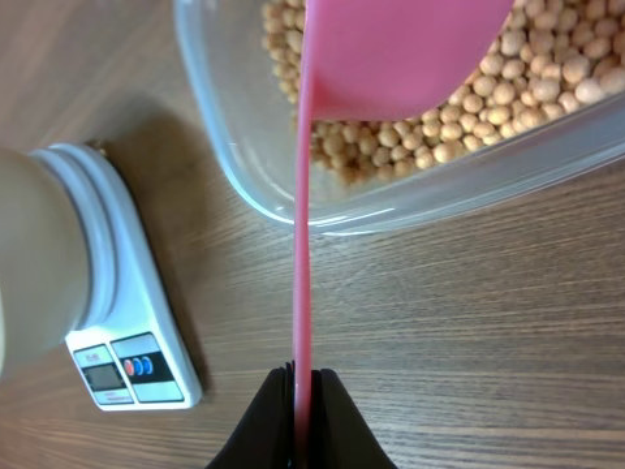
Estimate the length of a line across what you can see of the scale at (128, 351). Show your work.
Real span ≈ 21.2 cm
Edges: (53, 145), (150, 410)
Span in the image = √((150 - 53)² + (410 - 145)²) = 282 px
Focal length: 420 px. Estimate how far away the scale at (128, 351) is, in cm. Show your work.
Depth = focal length · real span / span in the image = 420 · 21.2 / 282 = 31.6 cm
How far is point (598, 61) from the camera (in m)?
0.115
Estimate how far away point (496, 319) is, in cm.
17.3
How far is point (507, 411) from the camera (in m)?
0.177
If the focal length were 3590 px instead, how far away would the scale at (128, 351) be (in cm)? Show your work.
Depth = focal length · real span / span in the image = 3590 · 21.2 / 282 = 269.9 cm
